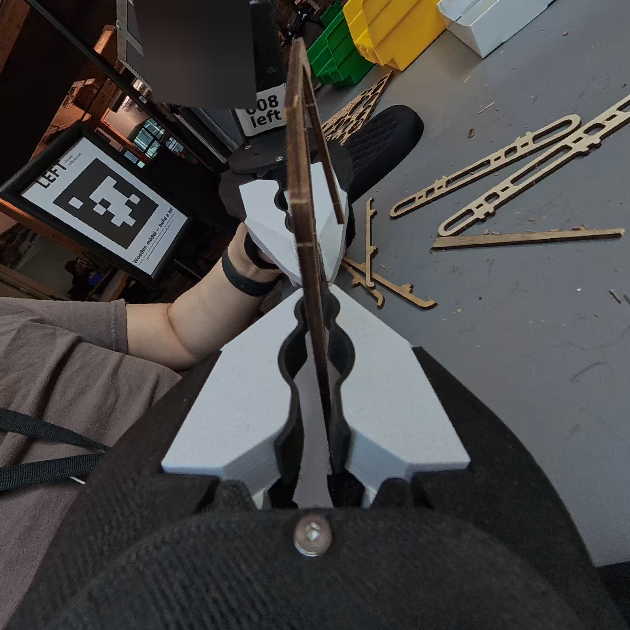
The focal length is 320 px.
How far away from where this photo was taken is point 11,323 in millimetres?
318

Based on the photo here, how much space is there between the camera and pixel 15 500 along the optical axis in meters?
0.232

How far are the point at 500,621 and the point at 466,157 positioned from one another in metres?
0.280

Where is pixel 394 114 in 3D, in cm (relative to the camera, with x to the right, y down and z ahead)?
(8.8, -22.4, 35.1)

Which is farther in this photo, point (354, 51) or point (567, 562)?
point (354, 51)

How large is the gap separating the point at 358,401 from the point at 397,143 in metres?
0.311

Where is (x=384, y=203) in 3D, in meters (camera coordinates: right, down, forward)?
(0.065, -0.105, 0.296)

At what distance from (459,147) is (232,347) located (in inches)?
10.44

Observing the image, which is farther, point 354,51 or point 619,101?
point 354,51

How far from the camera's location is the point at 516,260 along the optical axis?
167mm

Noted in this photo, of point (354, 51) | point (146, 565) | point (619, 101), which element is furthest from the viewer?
point (354, 51)

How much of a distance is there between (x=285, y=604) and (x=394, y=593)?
0.049 feet

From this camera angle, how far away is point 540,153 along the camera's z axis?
196mm

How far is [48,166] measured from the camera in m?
0.644

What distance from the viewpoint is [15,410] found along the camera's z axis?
27.6 cm

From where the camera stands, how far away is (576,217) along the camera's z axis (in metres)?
0.156

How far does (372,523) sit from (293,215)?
7.2 cm

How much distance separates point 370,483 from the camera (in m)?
0.071

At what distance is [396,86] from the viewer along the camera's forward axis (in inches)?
17.80

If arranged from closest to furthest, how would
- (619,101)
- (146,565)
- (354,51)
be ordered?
(146,565) < (619,101) < (354,51)

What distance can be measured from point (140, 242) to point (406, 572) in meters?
0.846

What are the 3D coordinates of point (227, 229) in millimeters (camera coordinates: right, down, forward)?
(-317, -314, 1163)
